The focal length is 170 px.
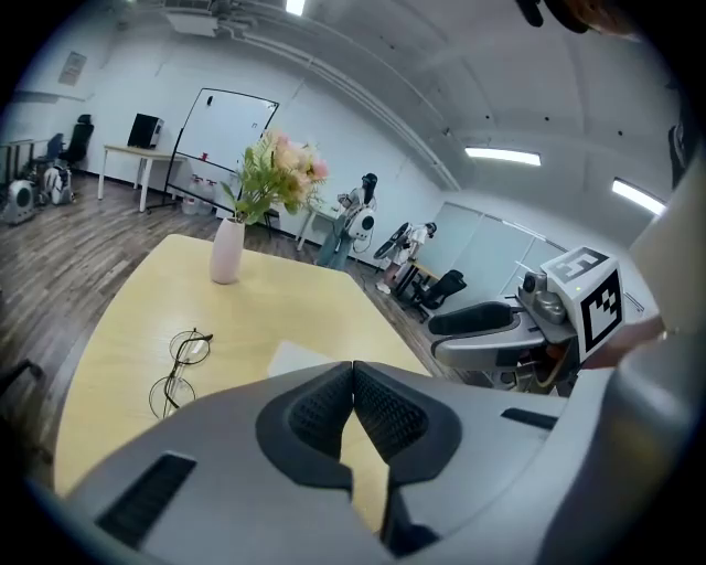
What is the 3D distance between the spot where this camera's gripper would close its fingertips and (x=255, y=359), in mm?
191

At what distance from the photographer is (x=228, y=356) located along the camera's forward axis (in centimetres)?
19.0

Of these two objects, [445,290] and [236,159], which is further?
[445,290]

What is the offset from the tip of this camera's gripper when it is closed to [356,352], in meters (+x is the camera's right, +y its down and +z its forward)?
(0.001, 0.096, 0.216)

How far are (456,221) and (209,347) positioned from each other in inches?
183.58

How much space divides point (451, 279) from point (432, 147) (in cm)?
303.5

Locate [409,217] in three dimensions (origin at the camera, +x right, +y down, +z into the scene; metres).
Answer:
(1.467, -1.574, 4.011)

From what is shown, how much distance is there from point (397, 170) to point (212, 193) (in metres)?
3.71

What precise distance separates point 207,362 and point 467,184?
17.400ft

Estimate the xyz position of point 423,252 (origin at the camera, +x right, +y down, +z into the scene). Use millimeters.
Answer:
(1844, -713, 4146)

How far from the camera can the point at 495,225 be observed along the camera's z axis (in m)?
2.81

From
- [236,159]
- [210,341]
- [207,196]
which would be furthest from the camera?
[207,196]

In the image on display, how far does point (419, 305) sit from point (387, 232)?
6.307 feet

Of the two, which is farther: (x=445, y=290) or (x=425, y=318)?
(x=425, y=318)

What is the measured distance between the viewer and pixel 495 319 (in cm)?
15.8

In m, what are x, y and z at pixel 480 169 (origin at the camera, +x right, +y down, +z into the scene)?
(3.231, -2.783, 3.156)

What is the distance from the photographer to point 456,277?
2.47m

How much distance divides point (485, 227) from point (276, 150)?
4.21 m

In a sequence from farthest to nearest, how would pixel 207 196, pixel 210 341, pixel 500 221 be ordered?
pixel 500 221
pixel 207 196
pixel 210 341

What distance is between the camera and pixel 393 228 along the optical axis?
4.01 m

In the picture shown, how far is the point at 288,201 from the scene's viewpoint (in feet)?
0.85

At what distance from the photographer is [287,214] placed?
9.805ft

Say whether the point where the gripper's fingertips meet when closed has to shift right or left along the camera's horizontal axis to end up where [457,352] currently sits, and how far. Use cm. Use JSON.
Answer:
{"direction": "right", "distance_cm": 7.9}

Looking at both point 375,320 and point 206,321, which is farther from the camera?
point 375,320

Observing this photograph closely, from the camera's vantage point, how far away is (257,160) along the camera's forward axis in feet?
0.61

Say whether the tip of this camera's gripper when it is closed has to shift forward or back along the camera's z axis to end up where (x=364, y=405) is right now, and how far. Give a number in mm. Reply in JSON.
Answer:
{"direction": "back", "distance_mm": 22}

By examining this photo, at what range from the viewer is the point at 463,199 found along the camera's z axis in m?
3.53
